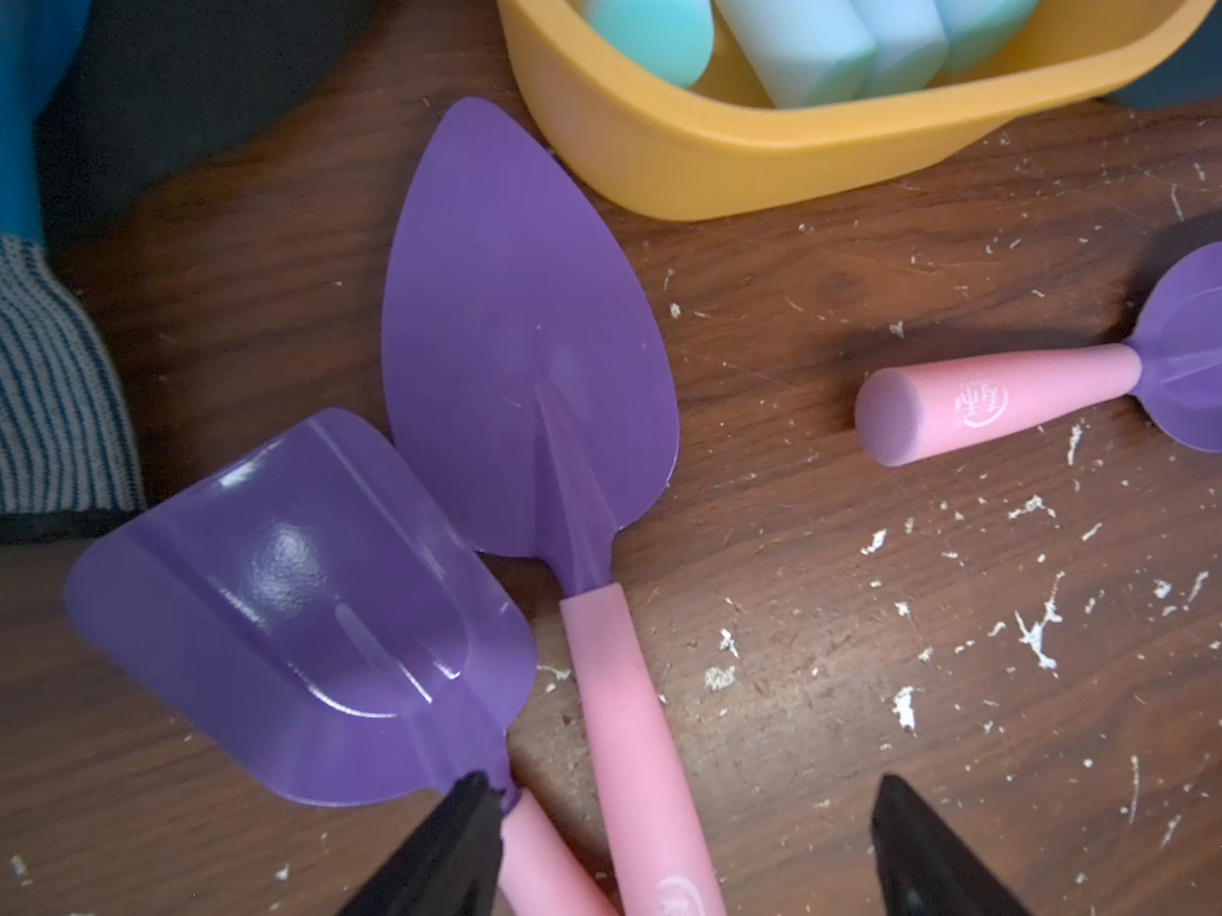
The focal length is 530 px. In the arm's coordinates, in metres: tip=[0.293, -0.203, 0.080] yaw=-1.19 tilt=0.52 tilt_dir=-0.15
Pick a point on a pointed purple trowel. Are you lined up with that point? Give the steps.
Pointed purple trowel: at (525, 337)
Going straight down, the gripper lands at: (632, 688)
Offset right in the picture ≈ -0.026 m
Offset up in the picture ≈ 0.083 m
Picture right, in the arm's axes = (cos(yaw), sin(yaw)) = (cos(-1.19), sin(-1.19)) = (0.372, -0.928)
Picture up, in the arm's axes = (-sin(yaw), cos(yaw)) = (0.928, 0.372)
Move = offset right * picture right + offset up * picture up = -0.026 * (0.372, -0.928) + 0.083 * (0.928, 0.372) = (0.067, 0.055) m
Goal = tip + move = (0.293, -0.203) + (0.067, 0.055) = (0.360, -0.148) m
Distance to move = sqrt(0.067^2 + 0.055^2) = 0.087 m
Lined up (within 0.02 m)? 0.087 >= 0.02, so no
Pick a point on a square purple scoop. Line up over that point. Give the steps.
Square purple scoop: at (303, 608)
Going straight down, the gripper lands at: (632, 688)
Offset right in the picture ≈ -0.075 m
Offset up in the picture ≈ 0.022 m
Picture right, in the arm's axes = (cos(yaw), sin(yaw)) = (cos(-1.19), sin(-1.19)) = (0.372, -0.928)
Picture up, in the arm's axes = (-sin(yaw), cos(yaw)) = (0.928, 0.372)
Move = offset right * picture right + offset up * picture up = -0.075 * (0.372, -0.928) + 0.022 * (0.928, 0.372) = (-0.007, 0.078) m
Goal = tip + move = (0.293, -0.203) + (-0.007, 0.078) = (0.286, -0.125) m
Distance to move = sqrt((-0.007)^2 + 0.078^2) = 0.078 m
Lined up already (within 0.02 m)? 0.078 >= 0.02, so no
